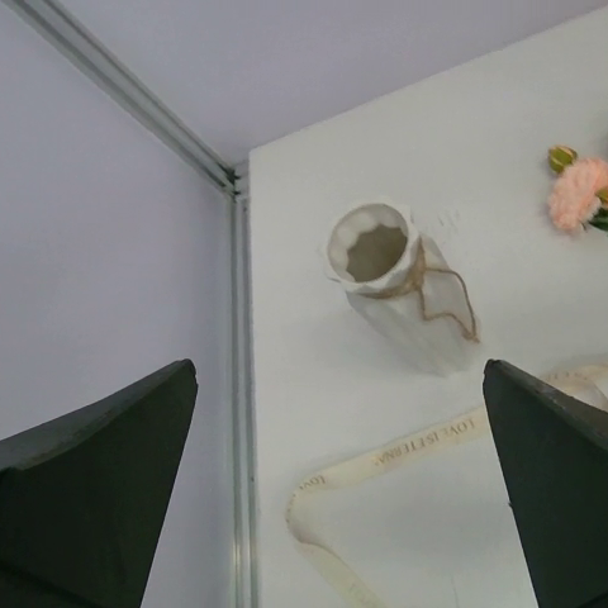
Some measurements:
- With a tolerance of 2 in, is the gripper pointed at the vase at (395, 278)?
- no
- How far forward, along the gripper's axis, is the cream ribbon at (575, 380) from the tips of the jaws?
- approximately 165 mm
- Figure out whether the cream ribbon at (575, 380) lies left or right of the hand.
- right
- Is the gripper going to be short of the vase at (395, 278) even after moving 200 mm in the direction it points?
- no
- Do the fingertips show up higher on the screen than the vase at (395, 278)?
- no
